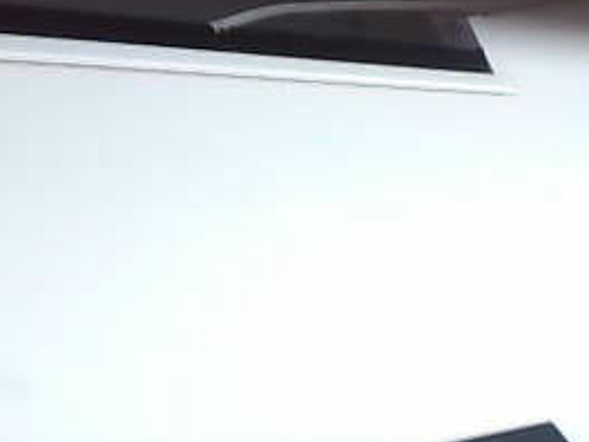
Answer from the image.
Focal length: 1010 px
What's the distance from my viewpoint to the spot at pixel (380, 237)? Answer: 46.3 cm.
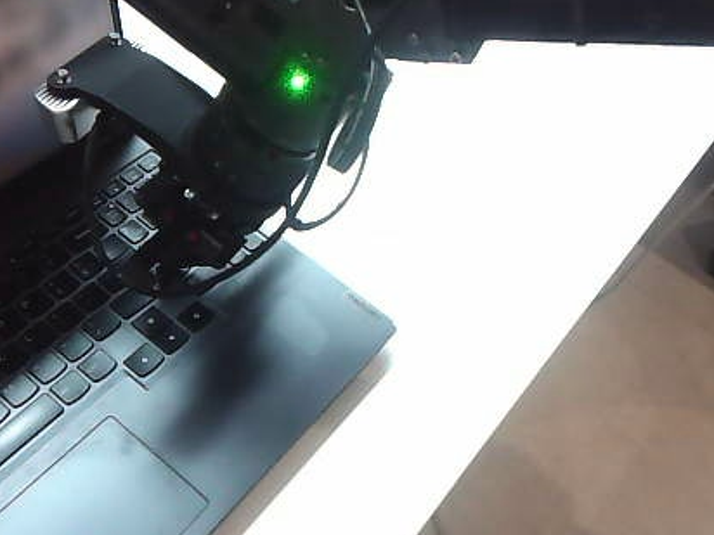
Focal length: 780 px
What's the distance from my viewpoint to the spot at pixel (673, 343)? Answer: 151.3 cm.
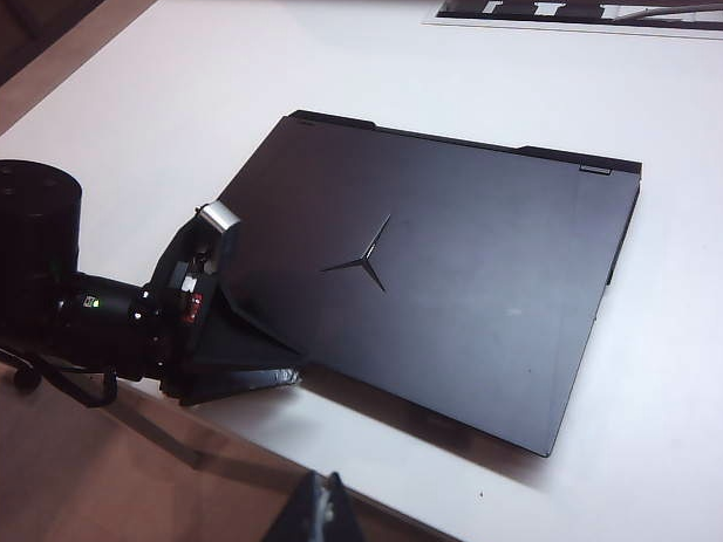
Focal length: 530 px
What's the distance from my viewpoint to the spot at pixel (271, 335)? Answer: 36.2 cm.
